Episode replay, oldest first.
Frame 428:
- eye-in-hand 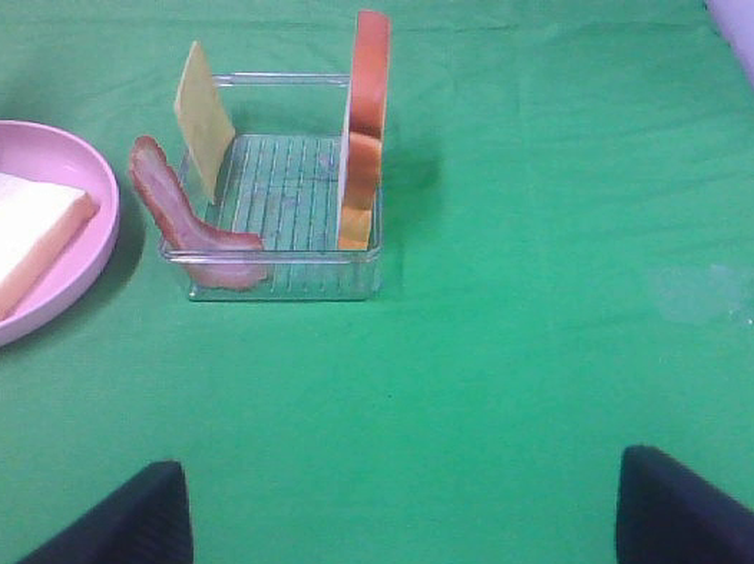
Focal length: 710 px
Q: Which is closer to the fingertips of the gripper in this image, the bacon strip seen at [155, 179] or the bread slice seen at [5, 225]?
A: The bacon strip
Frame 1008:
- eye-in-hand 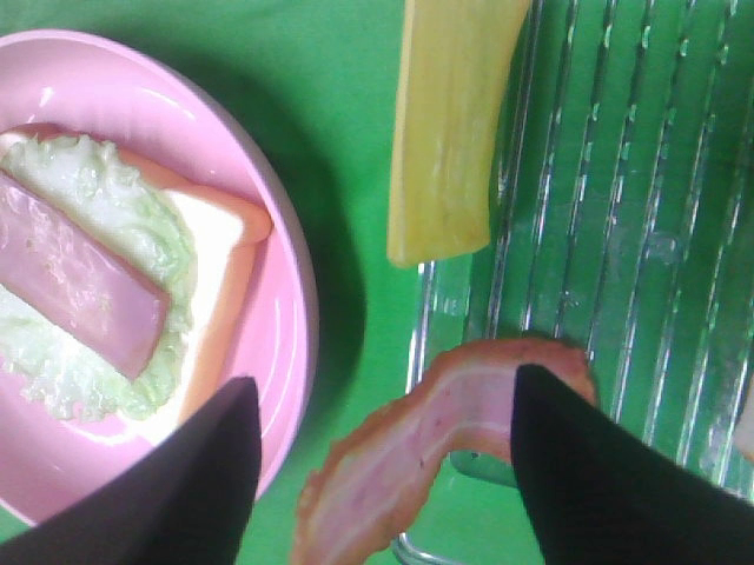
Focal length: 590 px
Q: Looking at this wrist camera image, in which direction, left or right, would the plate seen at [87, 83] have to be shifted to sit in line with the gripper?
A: Right
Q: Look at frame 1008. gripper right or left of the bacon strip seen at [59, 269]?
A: Right
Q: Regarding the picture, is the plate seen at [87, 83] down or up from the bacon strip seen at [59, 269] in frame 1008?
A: Up
